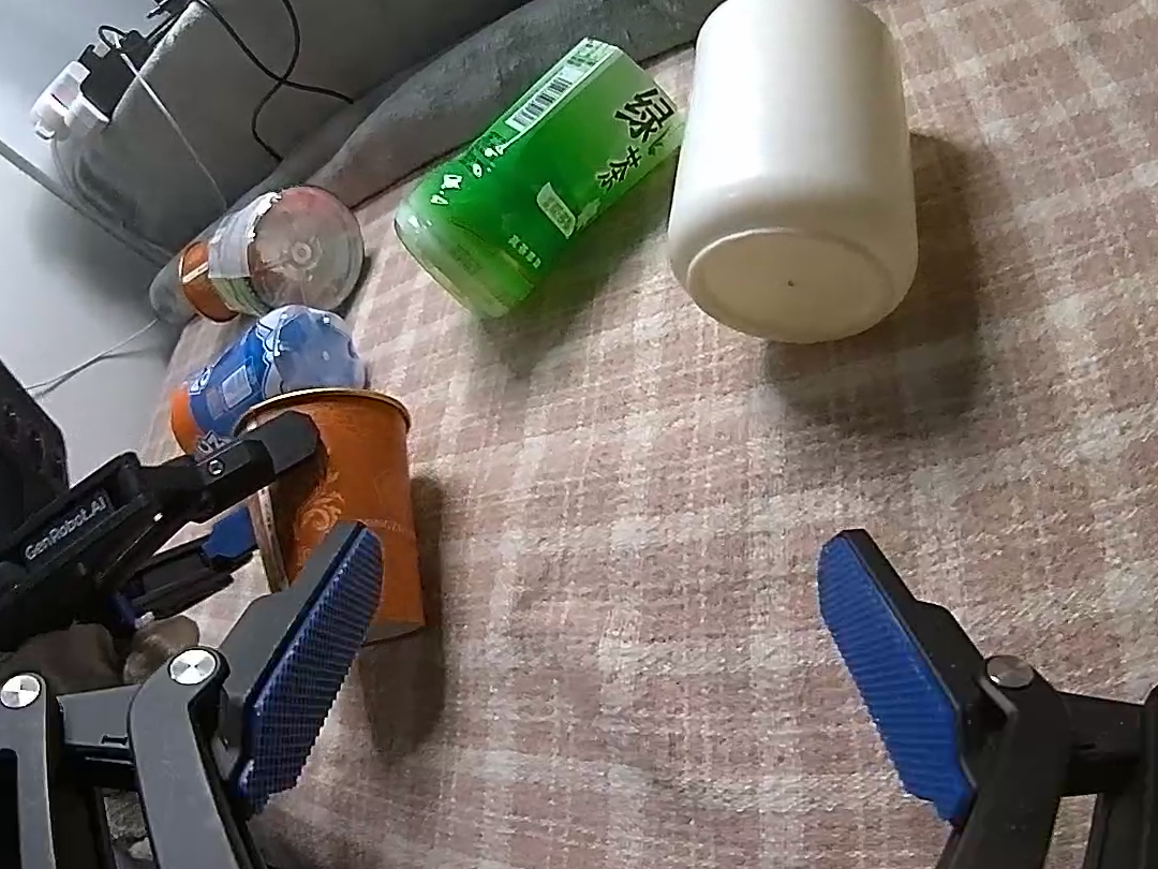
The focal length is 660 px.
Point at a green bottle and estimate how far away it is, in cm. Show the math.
Pixel: (486, 221)
Endpoints: (433, 276), (644, 69)
Apparent size = sqrt((644 - 433)^2 + (276 - 69)^2) = 296 px
Physical size ≈ 11.7 cm
Depth = focal length * physical size / apparent size = 660 * 11.7 / 296 = 26.1 cm
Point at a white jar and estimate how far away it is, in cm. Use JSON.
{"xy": [790, 221], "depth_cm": 15.0}
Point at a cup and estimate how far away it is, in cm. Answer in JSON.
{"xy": [361, 429], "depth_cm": 22.5}
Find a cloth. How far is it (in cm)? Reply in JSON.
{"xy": [1141, 424], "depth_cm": 12.6}
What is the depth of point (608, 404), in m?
0.236
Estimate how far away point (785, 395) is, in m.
0.196
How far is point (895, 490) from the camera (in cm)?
16.1
